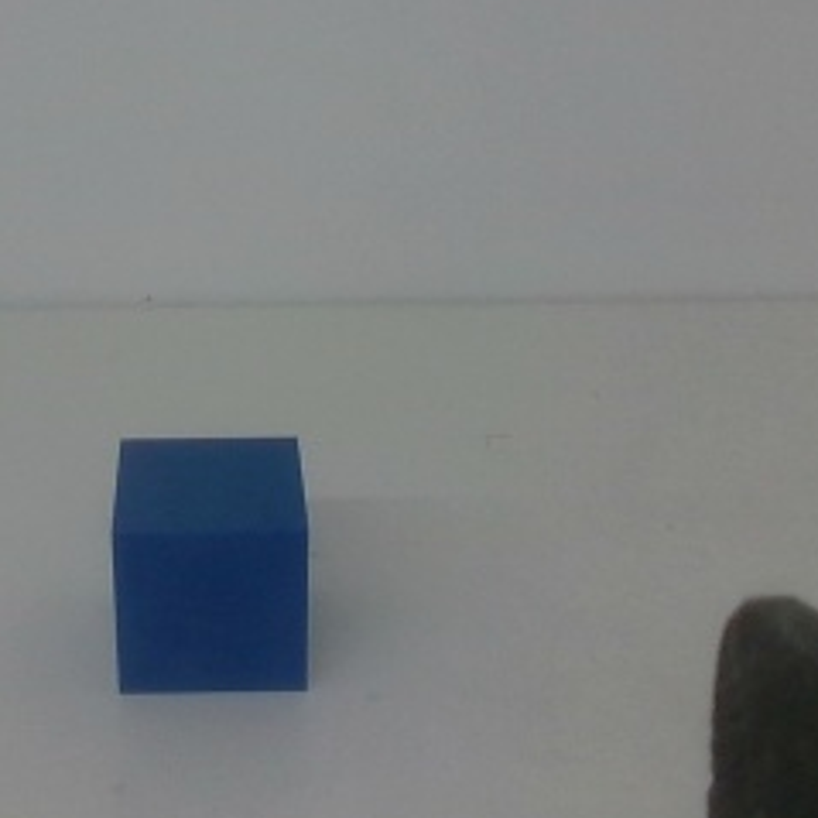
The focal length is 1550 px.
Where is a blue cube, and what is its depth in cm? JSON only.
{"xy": [207, 491], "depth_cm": 41.8}
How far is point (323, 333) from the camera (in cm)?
63.7
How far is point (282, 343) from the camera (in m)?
0.628
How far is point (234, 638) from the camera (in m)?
0.415
